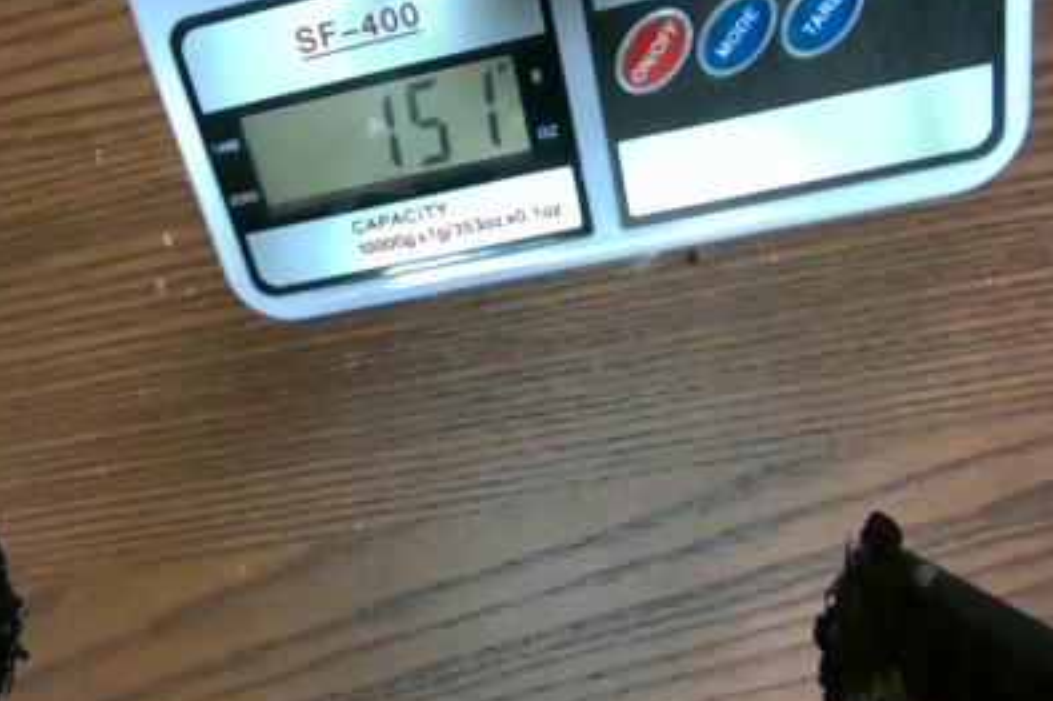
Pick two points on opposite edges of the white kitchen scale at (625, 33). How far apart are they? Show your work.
Actual span ≈ 15.4 cm
Edge pixels: (153, 68), (1030, 38)
Apparent span = sqrt((1030 - 153)^2 + (68 - 38)^2) = 878 px
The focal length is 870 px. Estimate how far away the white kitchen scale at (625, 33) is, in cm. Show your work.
Depth = focal length * actual span / apparent span = 870 * 15.4 / 878 = 15.3 cm
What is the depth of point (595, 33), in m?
0.152
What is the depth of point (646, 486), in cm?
19.6
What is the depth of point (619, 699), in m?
0.213
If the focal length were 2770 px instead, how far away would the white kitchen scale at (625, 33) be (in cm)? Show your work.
Depth = focal length * actual span / apparent span = 2770 * 15.4 / 878 = 48.6 cm
